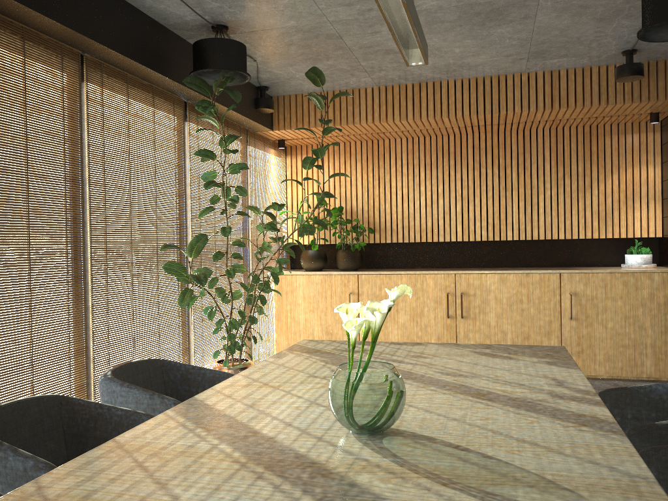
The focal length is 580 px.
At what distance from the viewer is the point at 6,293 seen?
139 inches

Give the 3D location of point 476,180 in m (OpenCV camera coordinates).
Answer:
(1.89, -0.93, 7.67)

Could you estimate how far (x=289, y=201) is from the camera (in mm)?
8375

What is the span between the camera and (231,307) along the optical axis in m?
5.76

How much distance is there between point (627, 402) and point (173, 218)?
4.22 m

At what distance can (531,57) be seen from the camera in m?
5.88

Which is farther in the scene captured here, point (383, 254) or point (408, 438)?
point (383, 254)

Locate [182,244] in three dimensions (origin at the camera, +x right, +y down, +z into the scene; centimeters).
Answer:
(-145, -5, 556)

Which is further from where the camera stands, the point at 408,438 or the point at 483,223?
the point at 483,223

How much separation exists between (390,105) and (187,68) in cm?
255

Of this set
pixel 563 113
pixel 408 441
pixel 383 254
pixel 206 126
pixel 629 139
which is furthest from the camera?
pixel 383 254

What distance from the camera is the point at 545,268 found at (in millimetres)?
7358

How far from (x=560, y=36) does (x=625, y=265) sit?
311cm

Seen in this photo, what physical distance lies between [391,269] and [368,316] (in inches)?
225

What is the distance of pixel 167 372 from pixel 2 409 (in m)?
1.19

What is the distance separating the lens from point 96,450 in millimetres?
2018

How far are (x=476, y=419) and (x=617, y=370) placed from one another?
5241 millimetres

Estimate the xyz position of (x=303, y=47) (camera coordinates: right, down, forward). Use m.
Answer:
(-0.29, -1.91, 5.47)

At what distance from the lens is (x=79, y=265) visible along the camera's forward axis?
4.16 m

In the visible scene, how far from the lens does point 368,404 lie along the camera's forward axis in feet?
6.66

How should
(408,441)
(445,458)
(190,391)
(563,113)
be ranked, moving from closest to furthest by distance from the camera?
1. (445,458)
2. (408,441)
3. (190,391)
4. (563,113)

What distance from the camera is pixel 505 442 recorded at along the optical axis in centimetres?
201
